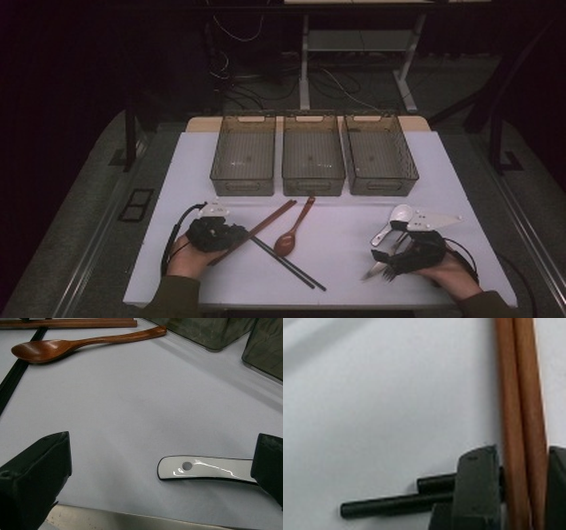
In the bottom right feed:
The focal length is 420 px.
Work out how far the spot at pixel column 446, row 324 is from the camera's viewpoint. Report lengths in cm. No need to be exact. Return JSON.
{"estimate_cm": 16}
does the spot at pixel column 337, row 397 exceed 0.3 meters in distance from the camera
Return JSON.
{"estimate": false}
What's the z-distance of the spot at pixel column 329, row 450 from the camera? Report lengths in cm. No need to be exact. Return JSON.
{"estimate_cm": 13}
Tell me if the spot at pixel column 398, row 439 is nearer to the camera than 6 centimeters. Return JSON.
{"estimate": false}
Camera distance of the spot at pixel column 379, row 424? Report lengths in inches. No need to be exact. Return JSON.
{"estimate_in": 5}
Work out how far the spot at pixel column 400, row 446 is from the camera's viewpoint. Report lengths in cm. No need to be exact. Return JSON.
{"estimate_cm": 14}
